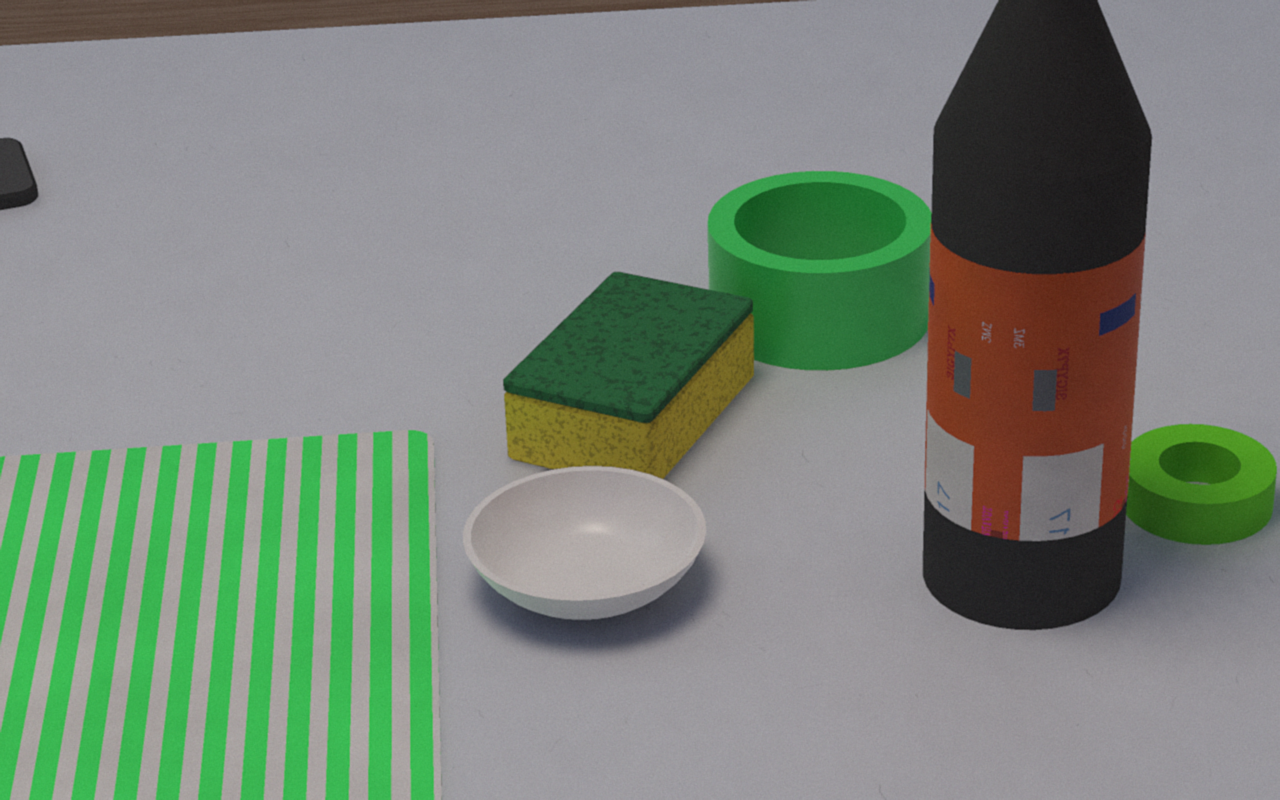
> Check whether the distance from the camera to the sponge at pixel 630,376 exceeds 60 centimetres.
Yep
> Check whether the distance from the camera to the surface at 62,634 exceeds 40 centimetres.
Yep
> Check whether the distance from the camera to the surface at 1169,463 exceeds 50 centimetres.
Yep
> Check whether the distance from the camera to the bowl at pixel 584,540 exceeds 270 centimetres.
Nope
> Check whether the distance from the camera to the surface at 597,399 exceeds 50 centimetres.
Yep
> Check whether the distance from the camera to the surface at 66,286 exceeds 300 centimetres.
Nope
